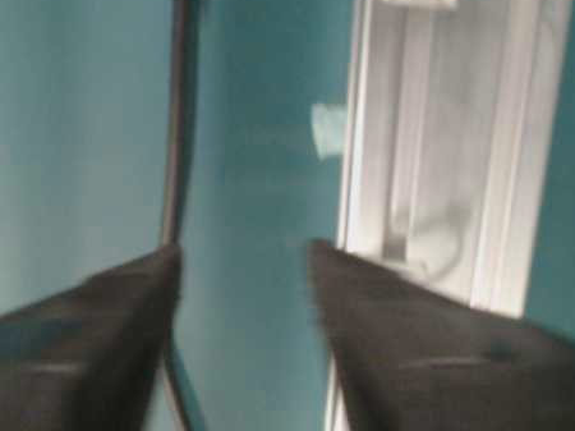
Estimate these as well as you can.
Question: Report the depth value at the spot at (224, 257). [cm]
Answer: about 29.1 cm

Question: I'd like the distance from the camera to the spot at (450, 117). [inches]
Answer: about 9.9 in

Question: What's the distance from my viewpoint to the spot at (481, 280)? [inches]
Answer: about 10.7 in

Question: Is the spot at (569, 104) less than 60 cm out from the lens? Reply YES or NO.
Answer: YES

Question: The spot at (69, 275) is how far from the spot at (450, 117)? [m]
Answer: about 0.140 m

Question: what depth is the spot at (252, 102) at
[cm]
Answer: about 27.4 cm

